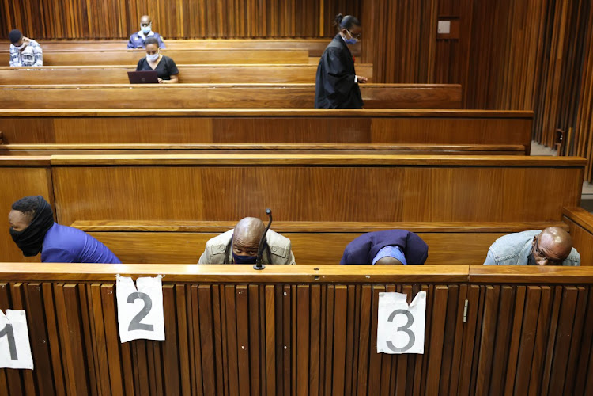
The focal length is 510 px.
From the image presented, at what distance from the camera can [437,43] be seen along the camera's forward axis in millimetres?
5184

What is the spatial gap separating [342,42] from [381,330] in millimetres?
2293

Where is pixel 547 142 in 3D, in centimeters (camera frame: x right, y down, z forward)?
(190, -42, 383)

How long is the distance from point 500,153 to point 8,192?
2289mm

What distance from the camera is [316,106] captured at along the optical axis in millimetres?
3148

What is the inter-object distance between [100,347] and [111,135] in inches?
68.8

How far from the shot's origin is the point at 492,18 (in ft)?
16.1

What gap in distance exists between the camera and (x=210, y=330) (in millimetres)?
1085

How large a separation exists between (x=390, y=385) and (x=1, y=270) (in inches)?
34.5

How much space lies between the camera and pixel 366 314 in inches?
41.6

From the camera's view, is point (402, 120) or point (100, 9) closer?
point (402, 120)

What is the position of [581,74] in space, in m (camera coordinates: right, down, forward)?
(1.92, -0.83, 3.40)

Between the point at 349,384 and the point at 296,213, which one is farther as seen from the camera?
the point at 296,213

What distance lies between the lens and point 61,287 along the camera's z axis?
106 centimetres

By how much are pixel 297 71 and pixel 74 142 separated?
6.87 feet

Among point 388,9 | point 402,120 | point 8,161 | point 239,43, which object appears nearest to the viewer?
point 8,161

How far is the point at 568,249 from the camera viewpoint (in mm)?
1412

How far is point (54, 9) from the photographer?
633 centimetres

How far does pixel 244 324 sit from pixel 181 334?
0.14 meters

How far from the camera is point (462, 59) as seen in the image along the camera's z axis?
5.24 m

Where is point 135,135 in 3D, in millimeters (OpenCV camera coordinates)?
(-834, -322, 2621)

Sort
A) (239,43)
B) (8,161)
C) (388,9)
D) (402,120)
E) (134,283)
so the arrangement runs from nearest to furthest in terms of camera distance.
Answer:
(134,283)
(8,161)
(402,120)
(388,9)
(239,43)

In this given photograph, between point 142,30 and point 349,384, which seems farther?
point 142,30
